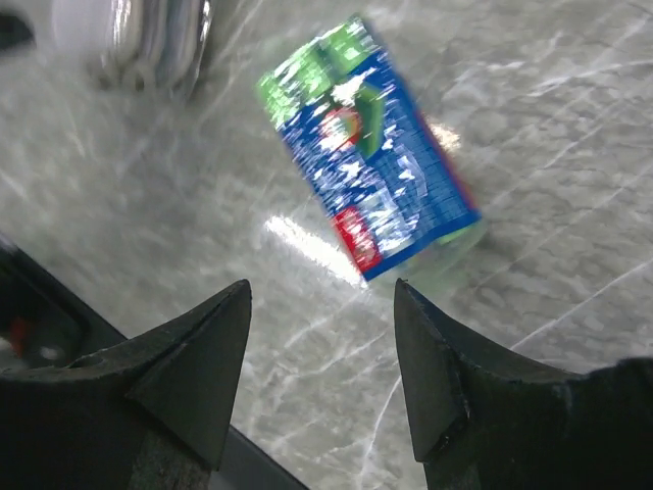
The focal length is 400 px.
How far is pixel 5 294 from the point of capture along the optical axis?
1.168 feet

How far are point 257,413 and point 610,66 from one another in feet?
1.04

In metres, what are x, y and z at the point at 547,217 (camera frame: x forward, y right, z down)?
(0.228, 0.122, -0.014)

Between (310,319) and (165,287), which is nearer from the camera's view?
(310,319)

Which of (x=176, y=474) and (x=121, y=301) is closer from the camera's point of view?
(x=176, y=474)

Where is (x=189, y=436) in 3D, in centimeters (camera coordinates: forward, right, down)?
(8.8, -3.2, 4.3)

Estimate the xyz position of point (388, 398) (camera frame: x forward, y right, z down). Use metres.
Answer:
(0.266, 0.036, 0.104)

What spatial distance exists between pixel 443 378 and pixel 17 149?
0.45 m

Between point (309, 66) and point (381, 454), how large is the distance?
0.806ft

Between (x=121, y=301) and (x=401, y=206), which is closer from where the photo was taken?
(x=401, y=206)

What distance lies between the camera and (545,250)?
0.23 m

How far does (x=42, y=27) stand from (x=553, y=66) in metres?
0.41

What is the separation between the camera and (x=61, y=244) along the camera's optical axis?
0.36 meters

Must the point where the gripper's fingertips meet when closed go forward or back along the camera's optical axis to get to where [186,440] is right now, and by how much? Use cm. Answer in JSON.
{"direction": "back", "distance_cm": 6.2}

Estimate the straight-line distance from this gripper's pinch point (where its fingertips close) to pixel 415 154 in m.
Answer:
0.07

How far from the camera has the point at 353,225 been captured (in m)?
0.19

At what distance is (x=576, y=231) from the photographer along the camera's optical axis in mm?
223

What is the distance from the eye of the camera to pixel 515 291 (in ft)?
0.77

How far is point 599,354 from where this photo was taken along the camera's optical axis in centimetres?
22.3

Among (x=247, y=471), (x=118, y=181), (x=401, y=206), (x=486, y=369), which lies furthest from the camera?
(x=118, y=181)

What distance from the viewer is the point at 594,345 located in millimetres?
224

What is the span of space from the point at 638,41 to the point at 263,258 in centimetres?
25.5

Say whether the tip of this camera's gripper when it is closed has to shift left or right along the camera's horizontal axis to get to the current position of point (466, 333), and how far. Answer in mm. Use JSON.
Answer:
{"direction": "right", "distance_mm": 37}

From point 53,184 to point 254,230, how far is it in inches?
8.29

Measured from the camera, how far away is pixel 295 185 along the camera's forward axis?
0.28 m

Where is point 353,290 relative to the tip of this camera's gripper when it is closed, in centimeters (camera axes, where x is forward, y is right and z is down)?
(12.0, 1.8, 1.3)

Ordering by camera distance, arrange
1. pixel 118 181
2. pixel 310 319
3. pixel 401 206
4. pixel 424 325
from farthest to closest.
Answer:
pixel 118 181, pixel 310 319, pixel 401 206, pixel 424 325
